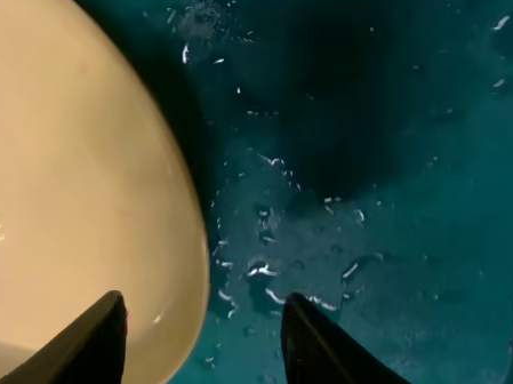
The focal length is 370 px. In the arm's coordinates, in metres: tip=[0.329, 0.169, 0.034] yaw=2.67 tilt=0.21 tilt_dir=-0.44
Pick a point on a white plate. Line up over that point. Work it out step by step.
White plate: pixel (18, 210)
Spot straight below the gripper: (222, 241)
Offset right in the picture ≈ -0.072 m
Offset up in the picture ≈ 0.006 m
Picture right, in the arm's axes = (cos(yaw), sin(yaw)) = (cos(2.67), sin(2.67)) = (-0.891, 0.454)
Picture up, in the arm's axes = (-sin(yaw), cos(yaw)) = (-0.454, -0.891)
Move = offset right * picture right + offset up * picture up = -0.072 * (-0.891, 0.454) + 0.006 * (-0.454, -0.891) = (0.061, -0.038) m
Goal = tip + move = (0.329, 0.169) + (0.061, -0.038) = (0.390, 0.131) m
Distance to move = sqrt(0.061^2 + (-0.038)^2) = 0.072 m
Lined up already (within 0.02 m)? 0.072 >= 0.02, so no
